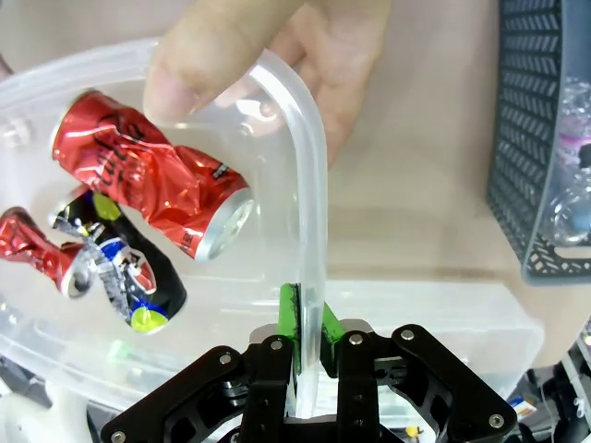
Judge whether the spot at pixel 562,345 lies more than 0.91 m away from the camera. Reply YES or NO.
NO
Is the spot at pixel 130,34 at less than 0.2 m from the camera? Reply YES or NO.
NO
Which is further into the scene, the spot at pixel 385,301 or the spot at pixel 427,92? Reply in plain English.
The spot at pixel 385,301, by depth.
